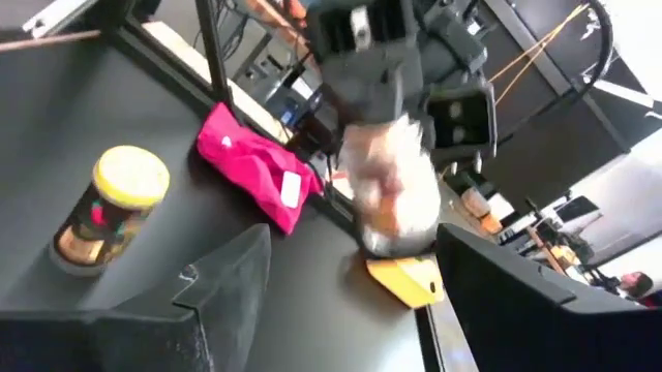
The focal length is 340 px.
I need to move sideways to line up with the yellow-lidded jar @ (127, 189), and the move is 153mm left.
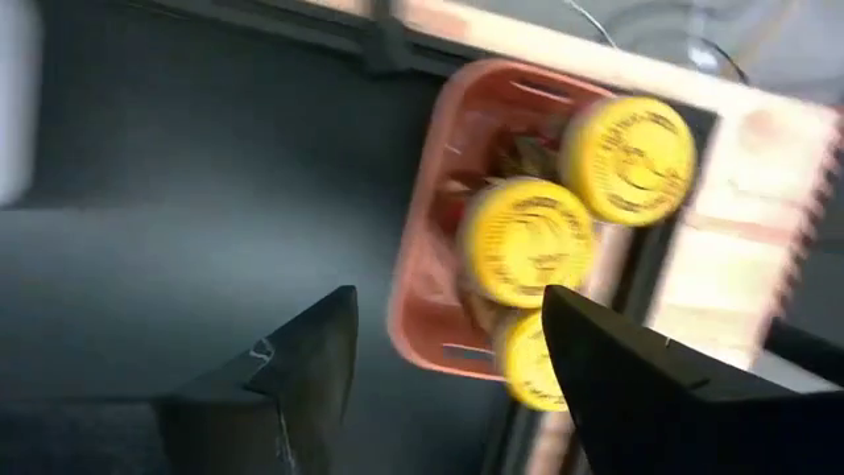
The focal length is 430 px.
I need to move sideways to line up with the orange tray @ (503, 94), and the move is 33mm right.
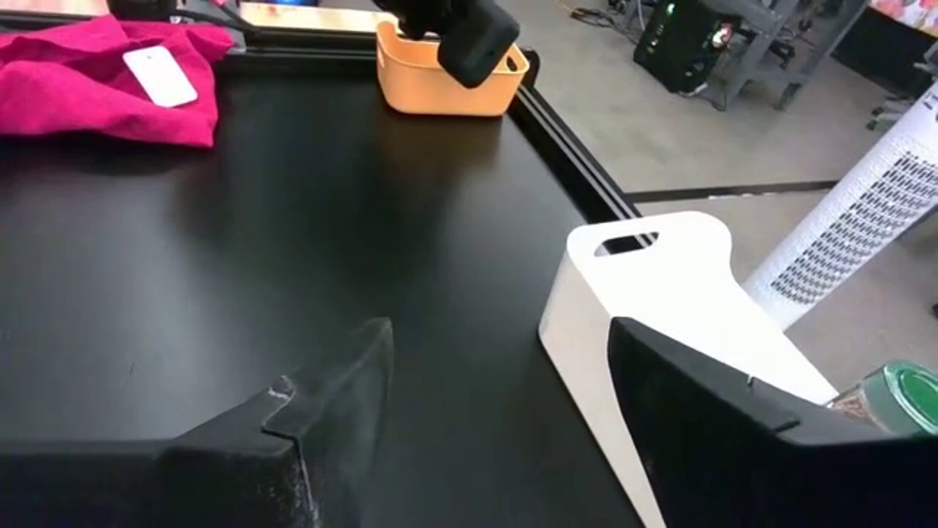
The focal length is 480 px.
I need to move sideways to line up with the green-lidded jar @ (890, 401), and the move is 184mm right.
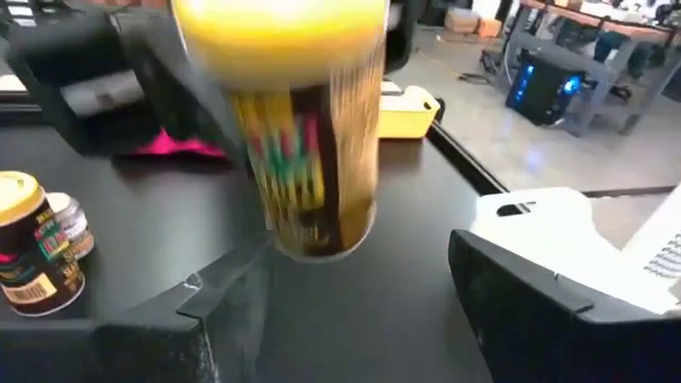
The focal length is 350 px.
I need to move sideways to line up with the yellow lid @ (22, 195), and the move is 223mm left.
